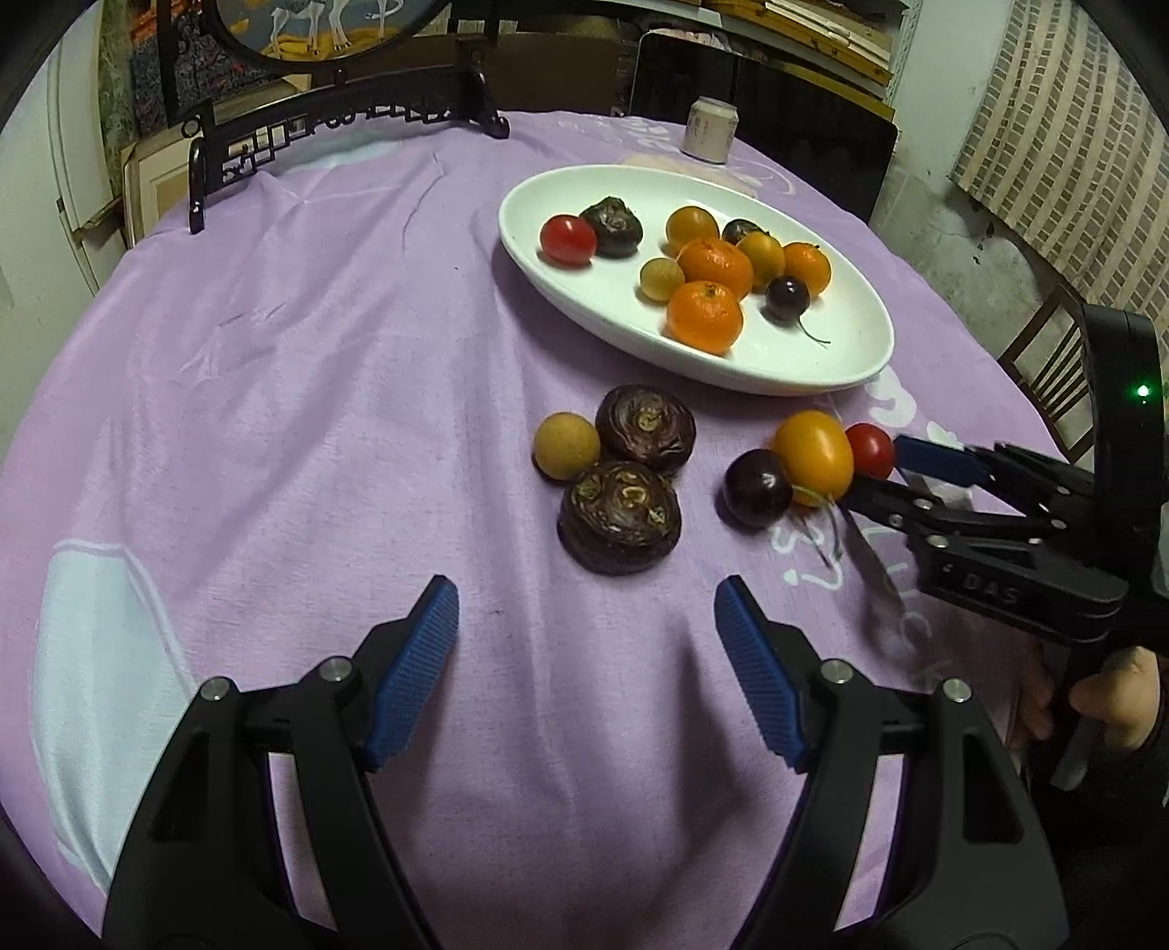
(1) What distance separates the yellow-green fruit at column 566, row 443 from the camera (centimetres)? No need to be exact. Digits only.
Solution: 16
(2) is the yellow-green fruit at column 566, row 443 over 4 centimetres wide
Solution: No
(3) Estimate the camera's range to the lilac cloth. Use centimetres. No need to be exact. Digits only.
Solution: 16
